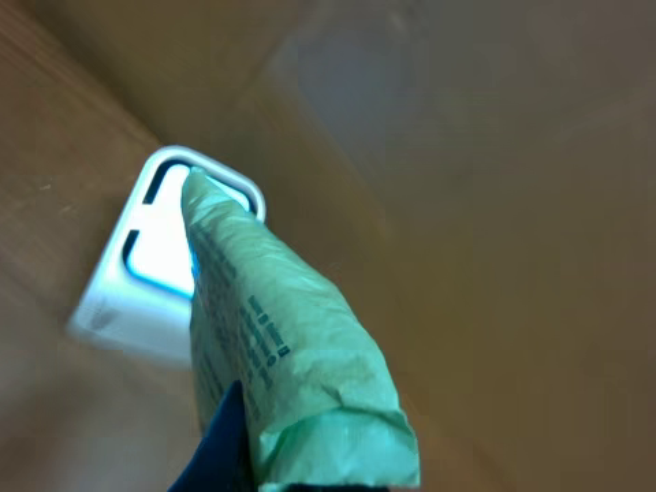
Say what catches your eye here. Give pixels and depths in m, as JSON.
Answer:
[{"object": "white scanner", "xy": [114, 308], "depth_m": 0.249}]

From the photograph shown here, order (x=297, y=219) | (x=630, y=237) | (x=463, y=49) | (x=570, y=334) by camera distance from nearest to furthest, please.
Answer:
(x=463, y=49) → (x=630, y=237) → (x=570, y=334) → (x=297, y=219)

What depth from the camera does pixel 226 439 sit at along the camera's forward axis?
0.067 metres

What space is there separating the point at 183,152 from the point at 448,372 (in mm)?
292

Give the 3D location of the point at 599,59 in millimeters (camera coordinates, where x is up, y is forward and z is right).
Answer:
(90, 223, 131)

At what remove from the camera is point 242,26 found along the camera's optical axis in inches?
11.50

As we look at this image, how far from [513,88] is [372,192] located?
0.114m

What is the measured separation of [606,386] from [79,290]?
1.249ft

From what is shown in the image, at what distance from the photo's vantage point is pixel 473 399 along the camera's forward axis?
41.1cm

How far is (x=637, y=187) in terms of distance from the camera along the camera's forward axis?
0.250 meters

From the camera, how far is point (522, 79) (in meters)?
0.242

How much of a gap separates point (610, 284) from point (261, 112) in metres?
0.260

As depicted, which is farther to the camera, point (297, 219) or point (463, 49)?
point (297, 219)

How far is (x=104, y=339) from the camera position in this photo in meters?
0.279

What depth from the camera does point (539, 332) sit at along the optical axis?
1.100 ft

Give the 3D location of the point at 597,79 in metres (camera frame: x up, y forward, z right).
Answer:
(0.082, 0.228, 0.133)

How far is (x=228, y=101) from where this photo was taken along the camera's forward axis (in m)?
0.334
